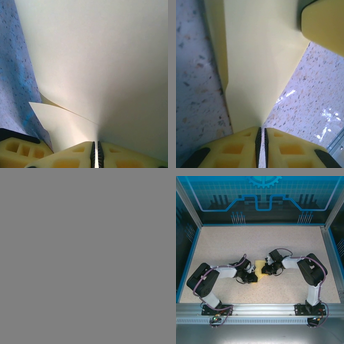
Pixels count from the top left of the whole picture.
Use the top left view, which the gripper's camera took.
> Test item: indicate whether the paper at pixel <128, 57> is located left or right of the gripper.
The paper at pixel <128, 57>? right.
